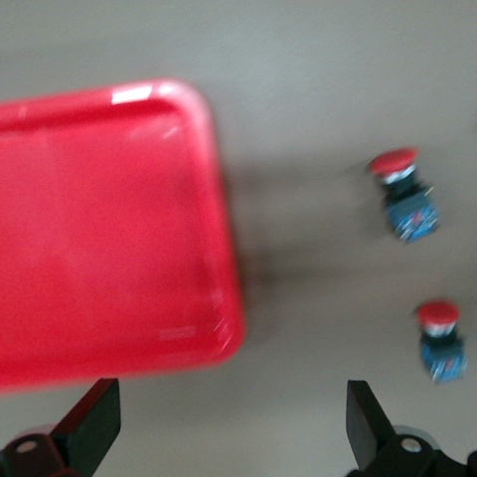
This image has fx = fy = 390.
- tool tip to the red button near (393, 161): 0.250 m
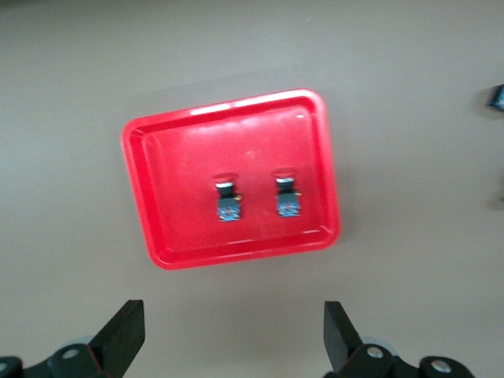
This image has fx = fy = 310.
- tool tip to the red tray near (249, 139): 0.377 m
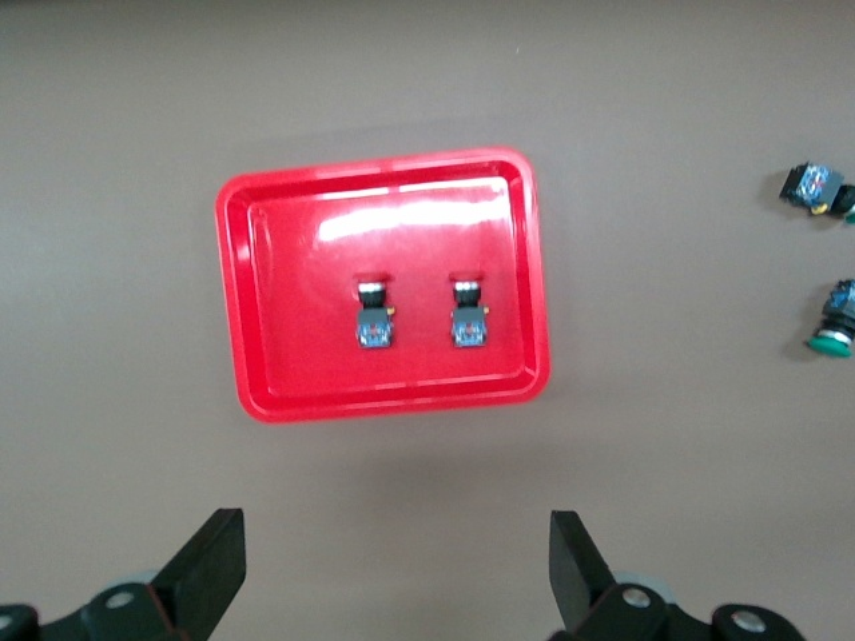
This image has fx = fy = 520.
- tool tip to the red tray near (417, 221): 0.427 m
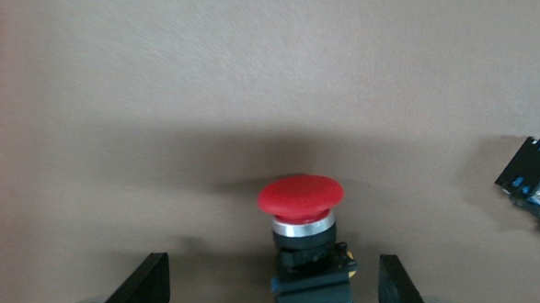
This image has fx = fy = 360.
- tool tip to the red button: 0.032 m
